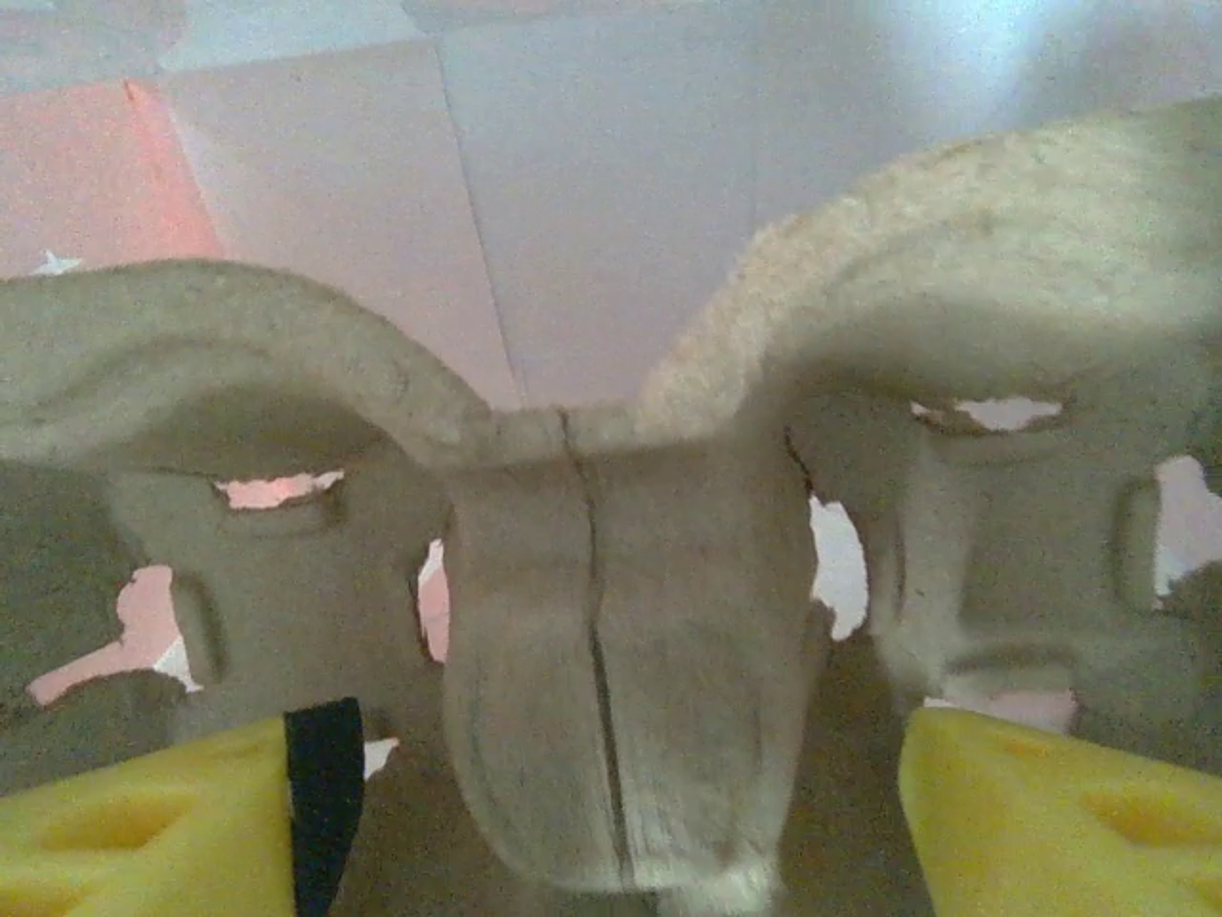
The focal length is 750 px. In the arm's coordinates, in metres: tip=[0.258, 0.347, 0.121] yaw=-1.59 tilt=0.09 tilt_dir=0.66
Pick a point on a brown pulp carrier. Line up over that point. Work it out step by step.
Brown pulp carrier: pixel (621, 652)
Going straight down, the gripper lands at: (624, 744)
Gap right in the image ≈ 0.001 m
Gap up in the image ≈ 0.025 m
Image right, in the arm's axes = (cos(yaw), sin(yaw)) = (cos(-1.59), sin(-1.59)) = (-0.019, -1.000)
Image up, in the arm's axes = (-sin(yaw), cos(yaw)) = (1.000, -0.019)
Move = gap right * image right + gap up * image up = 0.001 * (-0.019, -1.000) + 0.025 * (1.000, -0.019) = (0.025, -0.001) m
New position = tip + move = (0.258, 0.347) + (0.025, -0.001) = (0.283, 0.346) m
Length of the move = sqrt(0.025^2 + (-0.001)^2) = 0.025 m
Already lined up (within 0.02 m)? 0.025 >= 0.02, so no
